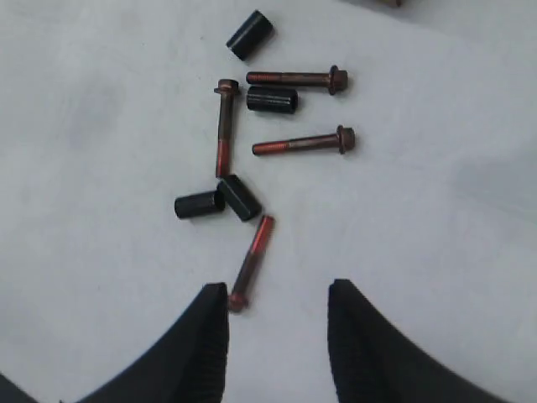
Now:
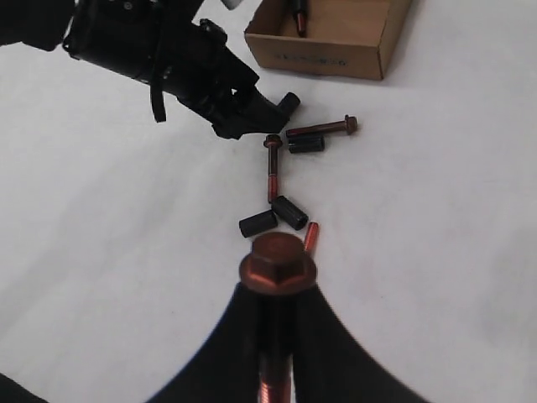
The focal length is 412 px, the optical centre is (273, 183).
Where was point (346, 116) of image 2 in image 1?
[334, 67]
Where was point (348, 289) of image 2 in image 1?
[299, 307]
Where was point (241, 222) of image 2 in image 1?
[177, 200]
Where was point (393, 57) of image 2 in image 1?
out of view
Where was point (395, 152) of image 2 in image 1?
[391, 132]
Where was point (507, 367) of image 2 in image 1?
out of view
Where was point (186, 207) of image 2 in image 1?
[117, 160]
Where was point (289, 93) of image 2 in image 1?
[256, 13]
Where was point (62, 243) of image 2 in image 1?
out of view
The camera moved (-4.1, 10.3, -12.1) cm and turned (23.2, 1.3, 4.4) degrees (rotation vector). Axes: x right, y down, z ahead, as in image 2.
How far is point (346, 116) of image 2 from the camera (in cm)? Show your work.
In image 1: (334, 67)
Lens distortion: small
Corrected for the turn = (334, 67) rotated by (-23.2, -1.3, -4.4) degrees = (320, 233)
Shift in y = 233 − 116 = 117 px
Pixels from centre = 233 − 183 = 50 px
Depth = (focal length × move down − pixels from centre × move ahead) / shift = (412 × 10.3 − 50 × (-12.1)) / 117 = (4243.6 − (-605)) / 117 = 4848.6 / 117 = 41.4 cm
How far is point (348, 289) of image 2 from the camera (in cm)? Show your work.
In image 1: (299, 307)
Lens distortion: small
Corrected for the turn = (299, 307) rotated by (-23.2, -1.3, -4.4) degrees = (314, 525)
Shift in y = 525 − 289 = 236 px
Pixels from centre = 525 − 183 = 342 px
Depth = (focal length × move down − pixels from centre × move ahead) / shift = (412 × 10.3 − 342 × (-12.1)) / 236 = (4243.6 − (-4138.2)) / 236 = 8381.8 / 236 = 35.5 cm
